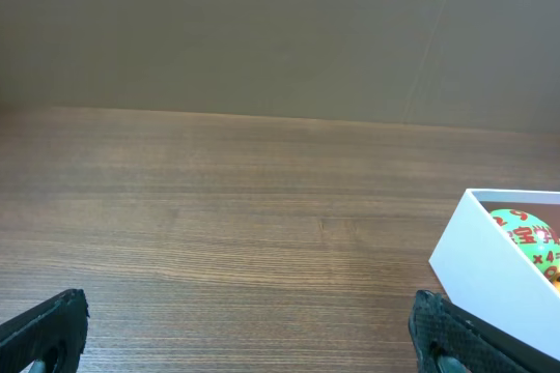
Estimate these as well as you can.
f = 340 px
Q: how far from the green ball at 530,233 are the gripper tips right now
1: 0.268 meters 2: 0.973 meters 3: 0.633 meters 4: 0.412 meters
A: 1
Q: What's the distance between the gripper's fingertips and the container at 499,290?
1: 0.109 meters 2: 0.237 meters
A: 2
